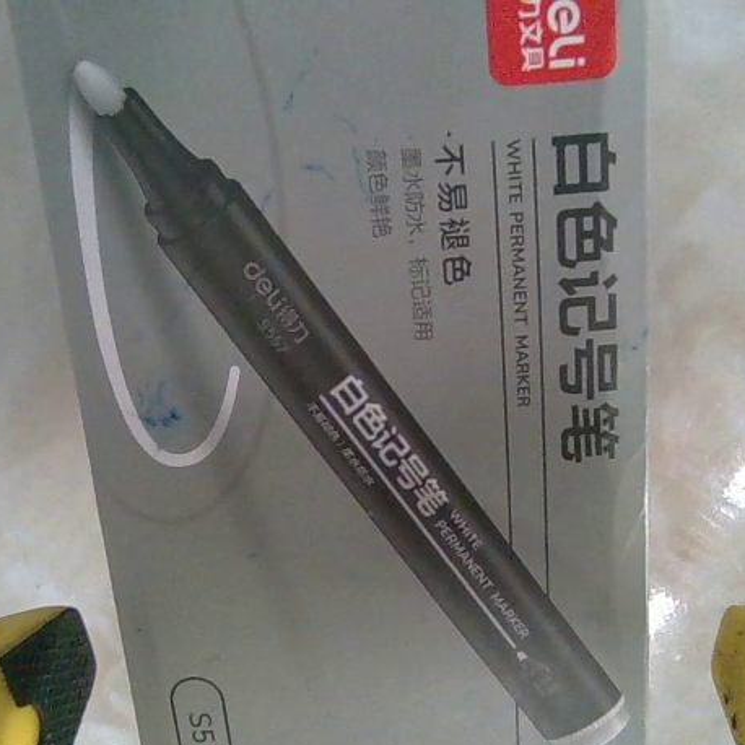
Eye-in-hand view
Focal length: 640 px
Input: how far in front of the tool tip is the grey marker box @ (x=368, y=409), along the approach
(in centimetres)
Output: 1.1
